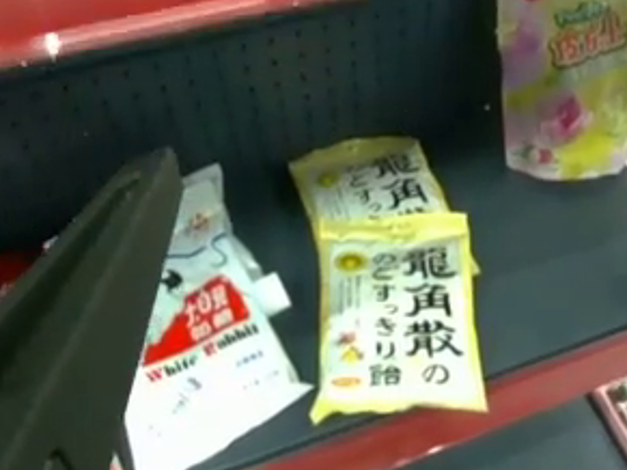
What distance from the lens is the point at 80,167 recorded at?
65.0 centimetres

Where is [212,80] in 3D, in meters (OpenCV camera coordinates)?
(-0.086, -0.134, 0.622)

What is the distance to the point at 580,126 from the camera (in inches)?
25.09

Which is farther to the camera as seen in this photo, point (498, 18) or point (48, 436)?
point (498, 18)

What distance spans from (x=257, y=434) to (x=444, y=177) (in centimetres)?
30.8

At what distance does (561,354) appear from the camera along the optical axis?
0.56 metres

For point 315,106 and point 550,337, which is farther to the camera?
point 315,106

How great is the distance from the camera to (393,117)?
0.71 m

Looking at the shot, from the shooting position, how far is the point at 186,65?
0.61m

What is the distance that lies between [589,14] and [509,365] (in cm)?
31.9

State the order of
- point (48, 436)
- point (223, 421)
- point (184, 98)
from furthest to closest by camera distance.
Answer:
point (184, 98), point (223, 421), point (48, 436)

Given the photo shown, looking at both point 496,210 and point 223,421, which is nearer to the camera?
point 223,421

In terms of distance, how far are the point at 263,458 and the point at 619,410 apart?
59.4 cm

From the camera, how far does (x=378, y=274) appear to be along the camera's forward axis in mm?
594

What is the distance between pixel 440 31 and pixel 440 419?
1.157 ft

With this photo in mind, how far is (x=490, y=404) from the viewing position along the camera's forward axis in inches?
21.84

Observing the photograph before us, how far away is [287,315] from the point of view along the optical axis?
598 mm

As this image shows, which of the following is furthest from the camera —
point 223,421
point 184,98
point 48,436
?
point 184,98

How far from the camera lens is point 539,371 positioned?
0.56m

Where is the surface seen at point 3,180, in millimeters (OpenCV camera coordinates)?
(-263, -47, 637)

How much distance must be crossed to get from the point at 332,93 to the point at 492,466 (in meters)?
0.52

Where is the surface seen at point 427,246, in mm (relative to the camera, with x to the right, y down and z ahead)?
(101, 11, 610)

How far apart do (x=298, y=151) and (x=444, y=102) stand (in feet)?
0.52
